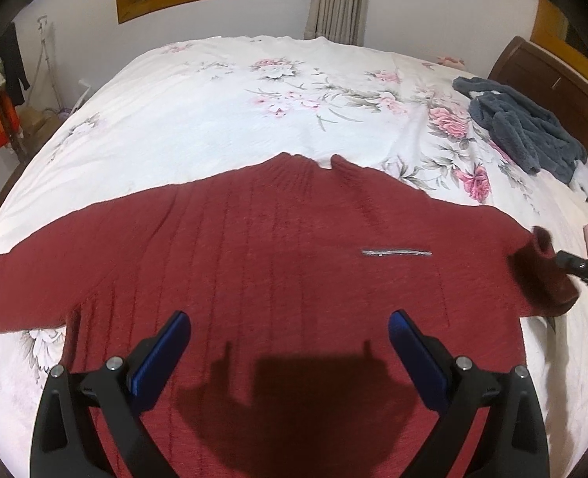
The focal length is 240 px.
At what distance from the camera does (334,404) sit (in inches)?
5.68

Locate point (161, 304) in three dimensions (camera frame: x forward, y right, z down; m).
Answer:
(0.178, -0.113, 0.055)

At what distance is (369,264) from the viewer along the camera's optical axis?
22.0 cm

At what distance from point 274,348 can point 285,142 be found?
11.95 inches

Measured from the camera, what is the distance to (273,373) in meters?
0.156

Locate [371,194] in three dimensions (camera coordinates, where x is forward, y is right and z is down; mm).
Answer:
(262, 89, -51)

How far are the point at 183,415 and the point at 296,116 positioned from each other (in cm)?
47.1

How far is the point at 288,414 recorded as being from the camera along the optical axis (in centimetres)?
13.8

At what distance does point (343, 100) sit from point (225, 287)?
18.91 inches

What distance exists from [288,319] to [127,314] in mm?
143

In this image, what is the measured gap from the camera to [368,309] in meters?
0.193

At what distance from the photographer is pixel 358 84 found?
54.3cm

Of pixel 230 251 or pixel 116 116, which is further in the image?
pixel 116 116

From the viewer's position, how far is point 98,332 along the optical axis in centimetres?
14.8

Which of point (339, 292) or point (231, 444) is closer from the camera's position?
point (231, 444)

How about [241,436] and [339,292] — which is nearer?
[241,436]

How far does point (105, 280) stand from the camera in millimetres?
180

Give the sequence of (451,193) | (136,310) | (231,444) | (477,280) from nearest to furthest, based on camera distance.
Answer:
1. (231,444)
2. (136,310)
3. (477,280)
4. (451,193)

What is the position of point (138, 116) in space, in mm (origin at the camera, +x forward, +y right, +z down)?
(409, -349, -283)

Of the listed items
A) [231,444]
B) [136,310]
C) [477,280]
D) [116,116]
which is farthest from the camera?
[116,116]

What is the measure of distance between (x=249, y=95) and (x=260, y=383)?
21.32 inches

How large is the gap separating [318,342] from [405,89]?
726 millimetres

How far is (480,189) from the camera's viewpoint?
0.299 m
